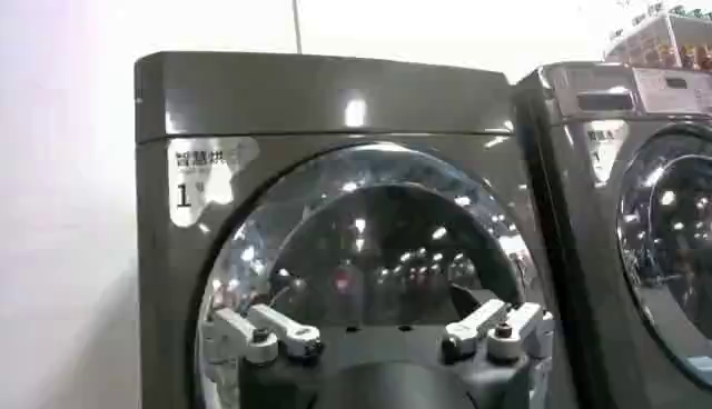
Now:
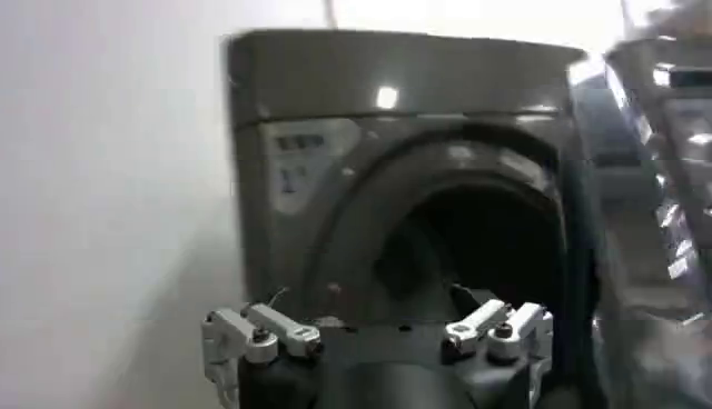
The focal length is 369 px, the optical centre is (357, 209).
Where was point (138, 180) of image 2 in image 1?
[99, 185]
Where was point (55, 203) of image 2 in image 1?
[14, 206]
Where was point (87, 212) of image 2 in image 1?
[46, 215]
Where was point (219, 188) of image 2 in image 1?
hidden
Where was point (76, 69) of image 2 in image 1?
[42, 77]
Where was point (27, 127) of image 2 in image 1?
out of view
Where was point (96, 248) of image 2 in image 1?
[53, 250]
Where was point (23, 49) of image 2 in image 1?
out of view
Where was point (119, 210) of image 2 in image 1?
[78, 214]
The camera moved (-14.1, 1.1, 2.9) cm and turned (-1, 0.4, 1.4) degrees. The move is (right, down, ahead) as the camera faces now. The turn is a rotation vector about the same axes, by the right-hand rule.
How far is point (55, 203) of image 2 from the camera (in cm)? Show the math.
Same point in image 1: (14, 206)
Lens distortion: small
Corrected for the turn = (14, 206) rotated by (1, -0.4, -1.4) degrees = (9, 208)
Shift in x = 9 - 55 = -46 px
Pixels from centre = 9 - 357 = -348 px
Depth = (focal length * move right - pixels from centre * move ahead) / shift = (369 * (-14.1) - (-348) * 2.9) / (-46) = (-5202.9 - (-1009.2)) / (-46) = -4193.7 / (-46) = 91.2 cm
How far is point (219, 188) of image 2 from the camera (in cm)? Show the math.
Same point in image 1: hidden, so can't triangulate
Estimated depth: about 104.9 cm
